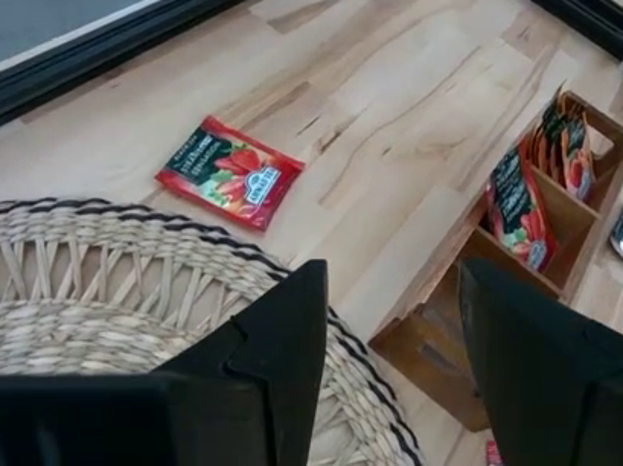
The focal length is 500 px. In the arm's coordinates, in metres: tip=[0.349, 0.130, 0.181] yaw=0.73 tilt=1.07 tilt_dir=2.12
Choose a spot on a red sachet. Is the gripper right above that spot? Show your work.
Red sachet: at (224, 171)
Where the gripper would land: (263, 456)
Offset right in the image ≈ -0.046 m
Offset up in the image ≈ 0.162 m
Image right, in the arm's axes = (cos(yaw), sin(yaw)) = (cos(0.73), sin(0.73)) = (0.745, 0.667)
Image up, in the arm's axes = (-sin(yaw), cos(yaw)) = (-0.667, 0.745)
Move = offset right * image right + offset up * image up = -0.046 * (0.745, 0.667) + 0.162 * (-0.667, 0.745) = (-0.142, 0.090) m
Goal = tip + move = (0.349, 0.130) + (-0.142, 0.090) = (0.207, 0.220) m
Distance to move = sqrt((-0.142)^2 + 0.090^2) = 0.168 m
Lined up (within 0.02 m)? 0.168 >= 0.02, so no
